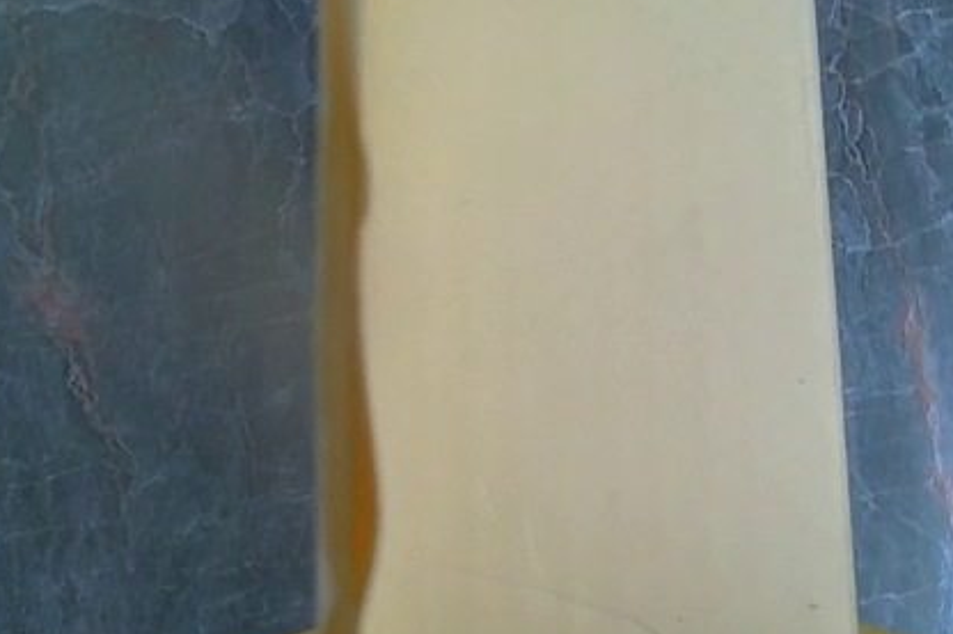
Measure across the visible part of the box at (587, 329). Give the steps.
Physical span: about 3.9 cm
Edges: (321, 329), (835, 329)
Span in the image = 835 - 321 = 514 px
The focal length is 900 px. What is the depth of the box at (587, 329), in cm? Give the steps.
Depth = focal length * physical span / span in the image = 900 * 3.9 / 514 = 6.8 cm
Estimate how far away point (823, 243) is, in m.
0.07
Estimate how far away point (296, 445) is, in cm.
17.3
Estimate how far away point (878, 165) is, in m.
0.18
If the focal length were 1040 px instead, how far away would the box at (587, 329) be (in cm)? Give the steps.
Depth = focal length * physical span / span in the image = 1040 * 3.9 / 514 = 7.9 cm
